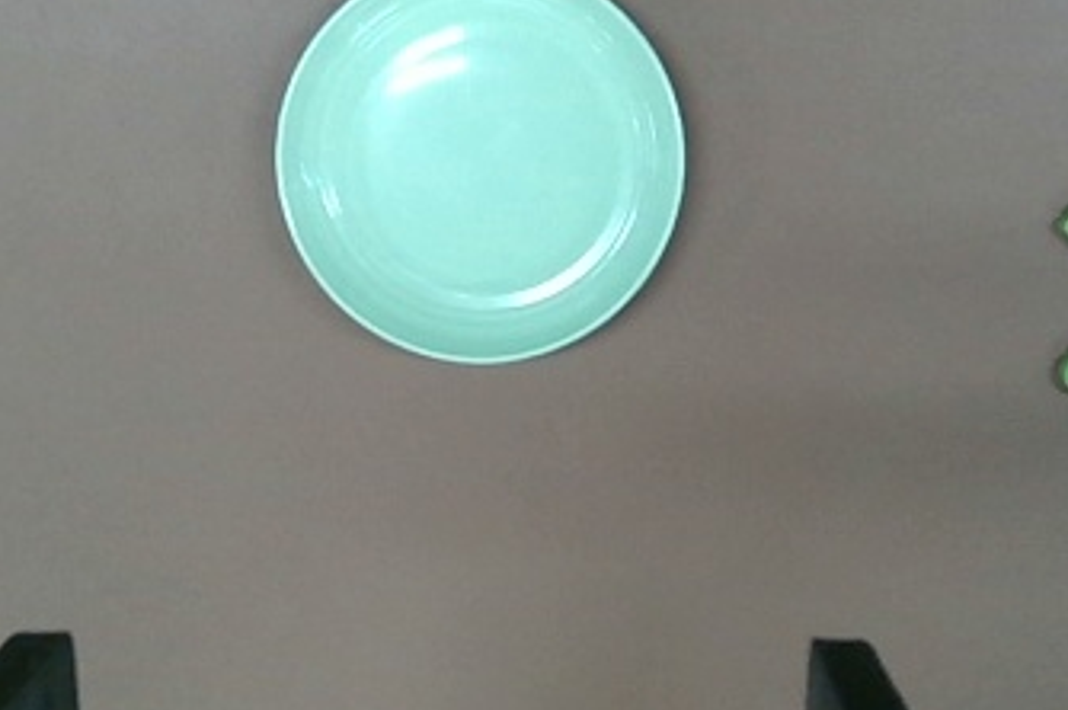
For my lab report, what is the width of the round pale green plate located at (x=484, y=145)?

About 19.9 centimetres

